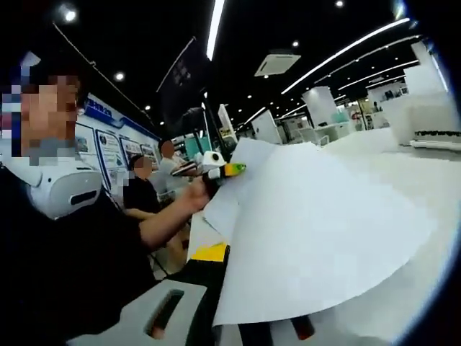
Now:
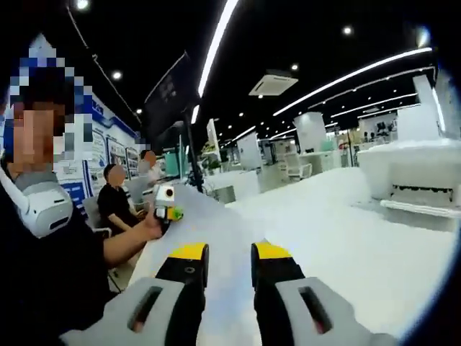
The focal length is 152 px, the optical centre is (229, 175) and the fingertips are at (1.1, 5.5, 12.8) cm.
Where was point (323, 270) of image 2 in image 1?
[400, 194]
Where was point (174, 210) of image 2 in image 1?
[234, 164]
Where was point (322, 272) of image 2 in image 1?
[400, 195]
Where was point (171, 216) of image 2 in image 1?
[230, 172]
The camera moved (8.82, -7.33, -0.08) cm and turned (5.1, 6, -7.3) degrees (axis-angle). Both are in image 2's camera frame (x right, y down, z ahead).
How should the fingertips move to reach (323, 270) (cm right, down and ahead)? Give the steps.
Match in image 1: (400, 194)
Lens distortion: too large to triangulate
Depth by eye ≈ 16.6 cm
Right of the camera ≈ 14.3 cm
Down from the camera ≈ 14.7 cm
Offset = (right, down, depth) − fingertips = (14.3, 14.7, 16.6) − (1.1, 5.5, 12.8) = (13.2, 9.2, 3.8) cm
Is that point where the fingertips would close? no
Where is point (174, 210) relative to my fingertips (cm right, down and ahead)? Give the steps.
Match in image 1: (234, 164)
Lens distortion: too large to triangulate
Depth by eye ≈ 32.6 cm
Right of the camera ≈ -12.6 cm
Down from the camera ≈ 8.0 cm
Offset = (right, down, depth) − fingertips = (-12.6, 8.0, 32.6) − (1.1, 5.5, 12.8) = (-13.7, 2.5, 19.8) cm
Is that point where the fingertips would close? no
